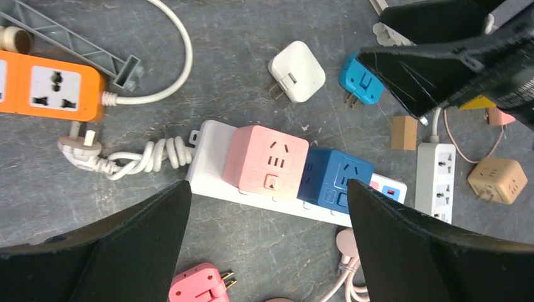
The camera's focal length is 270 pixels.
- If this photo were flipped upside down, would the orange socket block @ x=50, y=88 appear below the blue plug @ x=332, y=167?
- yes
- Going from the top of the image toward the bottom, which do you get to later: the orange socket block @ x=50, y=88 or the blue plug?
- the blue plug
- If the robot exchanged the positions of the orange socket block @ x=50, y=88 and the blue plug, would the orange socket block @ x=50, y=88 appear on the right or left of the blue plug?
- right
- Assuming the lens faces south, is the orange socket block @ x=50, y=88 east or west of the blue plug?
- east
